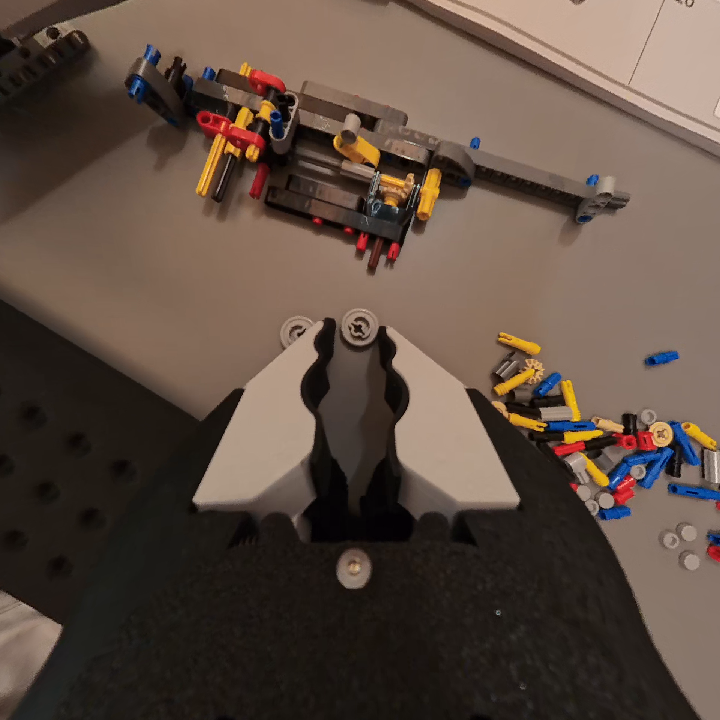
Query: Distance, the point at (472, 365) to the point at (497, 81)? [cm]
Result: 15.1 centimeters.
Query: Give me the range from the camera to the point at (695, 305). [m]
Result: 0.162 meters.
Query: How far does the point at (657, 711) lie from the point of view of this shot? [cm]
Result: 3.9 centimeters.
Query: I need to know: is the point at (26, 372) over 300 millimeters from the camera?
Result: No.
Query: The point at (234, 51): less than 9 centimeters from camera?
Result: No.
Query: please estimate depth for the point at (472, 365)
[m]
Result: 0.157 meters.
